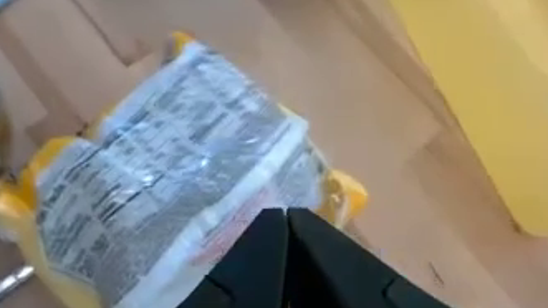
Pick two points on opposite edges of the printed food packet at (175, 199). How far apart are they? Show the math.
Physical size ≈ 11.0 cm
Endpoints: (60, 298), (283, 108)
Size in pixels = √((283 - 60)² + (298 - 108)²) = 293 px
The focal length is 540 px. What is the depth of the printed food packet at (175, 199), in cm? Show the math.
Distance from the camera = focal length · physical size / size in pixels = 540 · 11.0 / 293 = 20.3 cm
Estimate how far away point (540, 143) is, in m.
0.263
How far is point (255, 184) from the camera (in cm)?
19.4
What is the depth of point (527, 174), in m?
0.278
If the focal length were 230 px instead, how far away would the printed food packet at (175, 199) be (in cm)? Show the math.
Distance from the camera = focal length · physical size / size in pixels = 230 · 11.0 / 293 = 8.6 cm
